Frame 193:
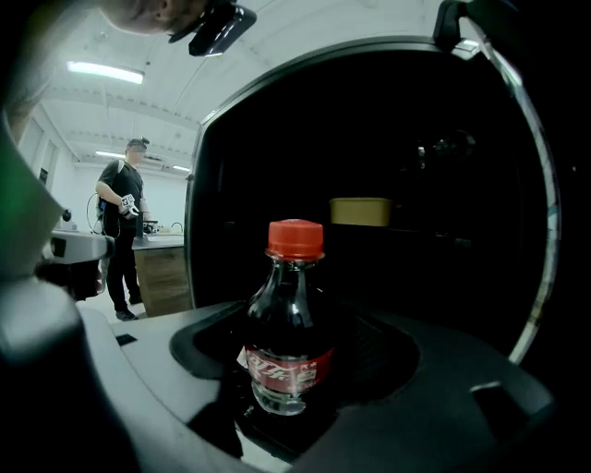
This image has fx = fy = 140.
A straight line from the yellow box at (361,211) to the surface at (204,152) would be 26.6 cm long.
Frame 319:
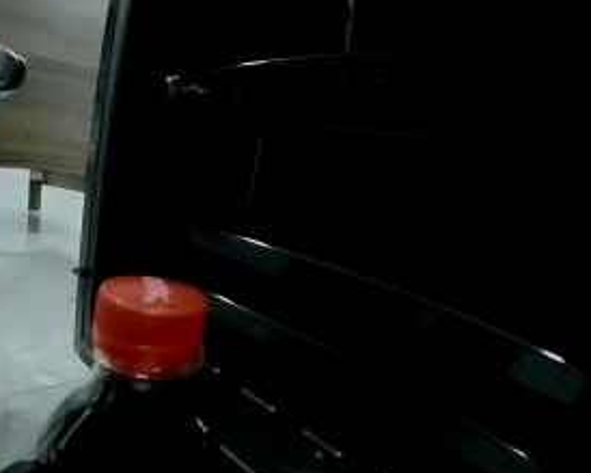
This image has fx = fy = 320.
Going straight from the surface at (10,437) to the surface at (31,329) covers 18.2 cm.
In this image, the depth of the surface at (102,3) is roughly 68.1 cm.
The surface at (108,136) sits 20.6 cm from the camera.
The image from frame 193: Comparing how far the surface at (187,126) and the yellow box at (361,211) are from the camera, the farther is the surface at (187,126).
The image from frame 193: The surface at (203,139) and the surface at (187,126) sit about 327.2 cm from each other.
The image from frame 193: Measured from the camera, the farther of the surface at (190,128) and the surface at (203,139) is the surface at (190,128).
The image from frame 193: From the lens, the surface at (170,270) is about 57.2 cm away.
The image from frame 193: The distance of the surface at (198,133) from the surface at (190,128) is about 324.6 cm.
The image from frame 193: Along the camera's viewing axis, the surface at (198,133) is 18.1 cm out.
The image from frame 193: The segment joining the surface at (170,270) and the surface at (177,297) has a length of 16.9 cm.
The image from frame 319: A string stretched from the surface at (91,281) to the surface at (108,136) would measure 11.2 cm.
